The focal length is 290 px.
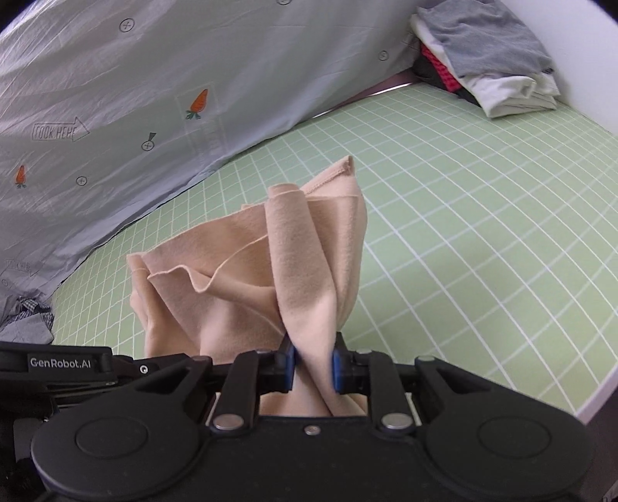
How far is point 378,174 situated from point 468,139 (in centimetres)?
17.8

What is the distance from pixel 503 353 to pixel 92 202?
79.2 centimetres

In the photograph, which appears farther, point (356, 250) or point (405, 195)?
point (405, 195)

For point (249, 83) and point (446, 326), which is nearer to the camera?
point (446, 326)

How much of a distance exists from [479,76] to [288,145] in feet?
1.30

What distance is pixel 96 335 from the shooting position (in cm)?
38.1

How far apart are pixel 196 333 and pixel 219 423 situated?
10.5 cm

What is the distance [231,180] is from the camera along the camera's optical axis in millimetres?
516

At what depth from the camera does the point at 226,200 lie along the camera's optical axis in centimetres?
47.6

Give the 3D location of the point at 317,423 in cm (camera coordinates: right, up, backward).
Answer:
(0.0, -3.4, -5.6)

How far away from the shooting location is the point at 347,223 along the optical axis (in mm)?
128

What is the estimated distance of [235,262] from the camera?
13.1cm

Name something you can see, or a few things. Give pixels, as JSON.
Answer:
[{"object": "checked garment", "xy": [47, 318]}]

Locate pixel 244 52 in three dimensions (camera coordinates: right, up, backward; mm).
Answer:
(-134, 406, -418)

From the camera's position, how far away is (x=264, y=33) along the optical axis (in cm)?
39.9

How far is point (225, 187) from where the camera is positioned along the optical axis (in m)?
0.50

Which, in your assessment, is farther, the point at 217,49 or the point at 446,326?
the point at 217,49

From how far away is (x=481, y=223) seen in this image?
0.29 m
